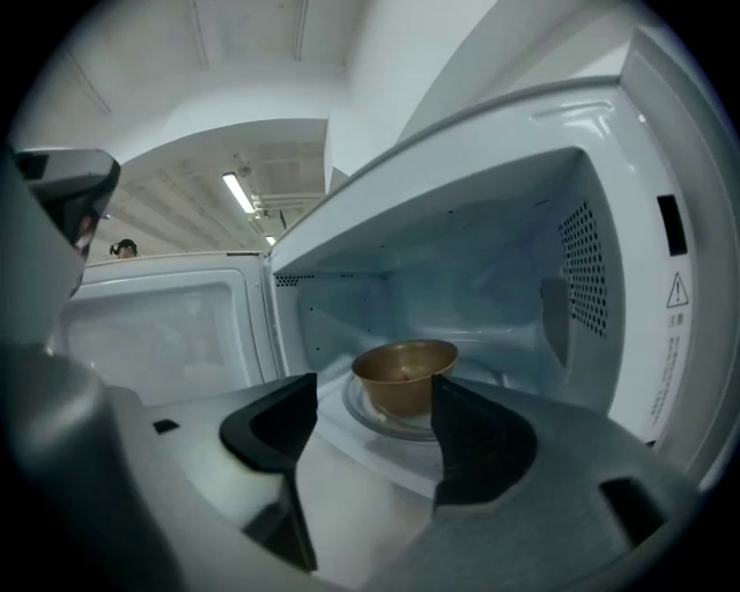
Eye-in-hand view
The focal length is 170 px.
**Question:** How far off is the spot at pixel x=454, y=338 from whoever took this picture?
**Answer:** Roughly 34.1cm

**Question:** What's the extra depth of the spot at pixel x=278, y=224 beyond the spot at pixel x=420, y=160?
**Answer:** Roughly 381.9cm

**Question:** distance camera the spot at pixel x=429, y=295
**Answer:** Roughly 37.5cm

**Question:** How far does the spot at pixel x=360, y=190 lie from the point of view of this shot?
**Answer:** Roughly 10.3cm

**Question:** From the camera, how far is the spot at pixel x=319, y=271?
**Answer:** Roughly 26.7cm

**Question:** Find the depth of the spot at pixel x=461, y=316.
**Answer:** Roughly 33.2cm

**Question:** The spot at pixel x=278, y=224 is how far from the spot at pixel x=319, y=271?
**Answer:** Roughly 456.1cm

